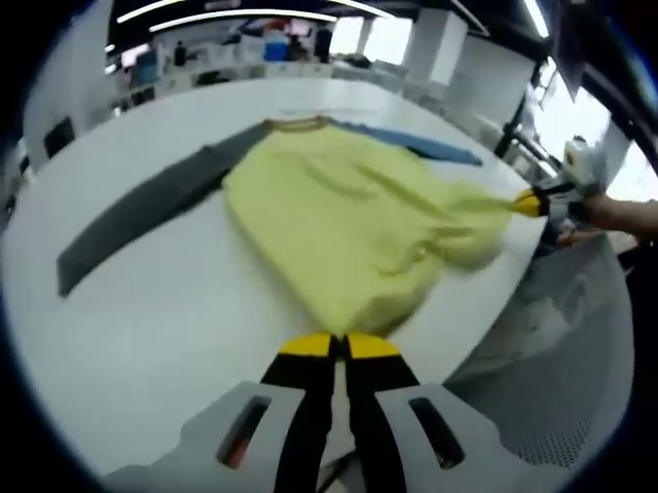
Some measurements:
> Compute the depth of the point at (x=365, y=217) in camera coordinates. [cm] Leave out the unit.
22.8
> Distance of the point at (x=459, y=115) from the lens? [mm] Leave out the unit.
3715
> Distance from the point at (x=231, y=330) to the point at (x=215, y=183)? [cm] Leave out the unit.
19.4
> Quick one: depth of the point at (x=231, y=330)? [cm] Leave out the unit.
14.6
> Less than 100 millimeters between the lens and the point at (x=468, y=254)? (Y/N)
N.
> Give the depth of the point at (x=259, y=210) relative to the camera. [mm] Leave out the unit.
223
